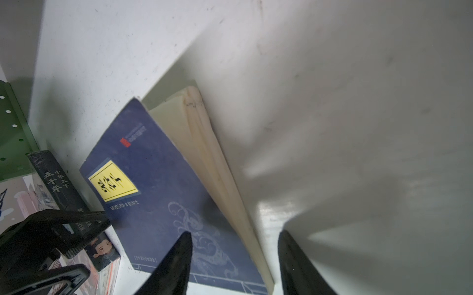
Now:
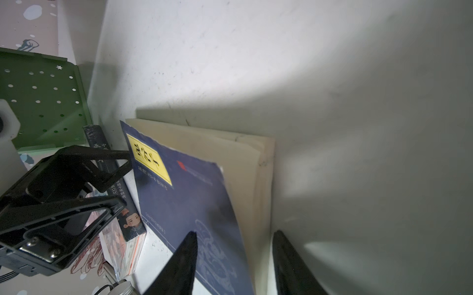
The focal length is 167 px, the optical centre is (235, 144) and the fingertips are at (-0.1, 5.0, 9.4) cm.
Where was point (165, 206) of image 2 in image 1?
[145, 227]
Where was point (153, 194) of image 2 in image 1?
[132, 226]
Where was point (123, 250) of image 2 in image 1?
[95, 281]
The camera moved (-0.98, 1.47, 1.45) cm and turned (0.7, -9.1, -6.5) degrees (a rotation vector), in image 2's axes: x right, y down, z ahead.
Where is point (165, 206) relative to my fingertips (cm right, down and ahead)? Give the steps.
Match in image 1: (145, 227)
Lens distortion: small, but non-square pixels can throw off triangulation
Estimated depth ≈ 14.9 cm
Right of the camera ≈ -6.3 cm
Down from the camera ≈ 5.2 cm
From the fingertips = (right, down, depth) − fingertips = (-6.3, 5.2, 14.9) − (-0.1, 5.0, 9.4) = (-6.2, 0.2, 5.5) cm
If I closed now, would that point be between the fingertips? no
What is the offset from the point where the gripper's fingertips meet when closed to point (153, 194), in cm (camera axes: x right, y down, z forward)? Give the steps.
Match in image 1: (132, 226)
Lens distortion: small, but non-square pixels can throw off triangulation
Estimated depth ≈ 16.3 cm
Right of the camera ≈ -8.0 cm
Down from the camera ≈ 4.6 cm
From the fingertips = (right, down, depth) − fingertips = (-8.0, 4.6, 16.3) − (-0.1, 5.0, 9.4) = (-7.9, -0.4, 6.9) cm
If I closed now, would that point be between the fingertips? no
